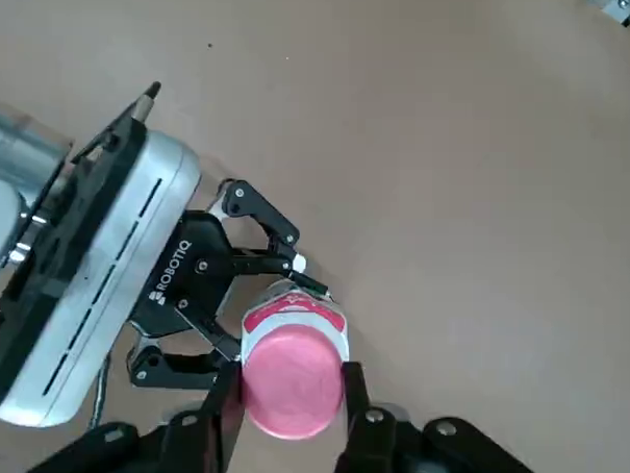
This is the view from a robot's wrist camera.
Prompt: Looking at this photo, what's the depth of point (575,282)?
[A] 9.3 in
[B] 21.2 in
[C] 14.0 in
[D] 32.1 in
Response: C

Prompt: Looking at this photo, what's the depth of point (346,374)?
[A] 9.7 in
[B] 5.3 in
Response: B

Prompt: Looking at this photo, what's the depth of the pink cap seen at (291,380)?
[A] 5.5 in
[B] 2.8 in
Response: A

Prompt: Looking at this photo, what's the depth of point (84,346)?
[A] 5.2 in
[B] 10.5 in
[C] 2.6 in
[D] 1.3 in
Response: A

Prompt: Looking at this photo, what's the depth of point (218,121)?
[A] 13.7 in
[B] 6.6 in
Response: A

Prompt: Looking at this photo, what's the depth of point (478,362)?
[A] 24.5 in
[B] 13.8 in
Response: B

